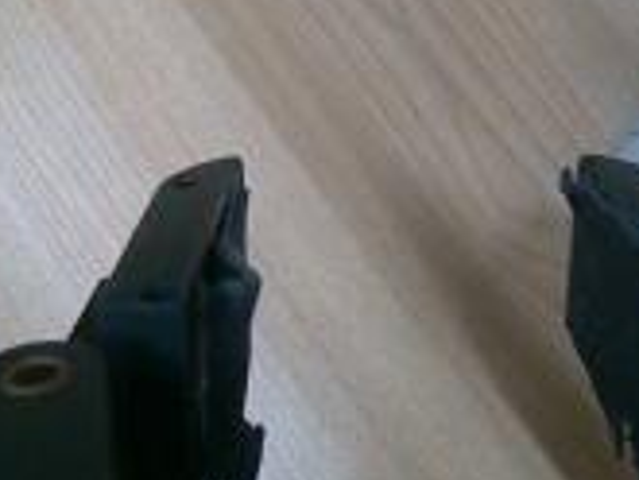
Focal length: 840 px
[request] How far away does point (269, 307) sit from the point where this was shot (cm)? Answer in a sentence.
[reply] In this image, the depth of point (269, 307) is roughly 18.2 cm.
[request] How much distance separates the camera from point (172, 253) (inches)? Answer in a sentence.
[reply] Point (172, 253) has a depth from the camera of 3.3 in.
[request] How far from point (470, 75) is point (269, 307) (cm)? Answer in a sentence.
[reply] The 3D distance between point (269, 307) and point (470, 75) comes to 6.8 cm.
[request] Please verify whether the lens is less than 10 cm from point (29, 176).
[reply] No
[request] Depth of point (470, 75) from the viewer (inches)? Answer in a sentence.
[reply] From the viewpoint of this photo, point (470, 75) is 7.3 in away.
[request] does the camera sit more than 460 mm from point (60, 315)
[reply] No
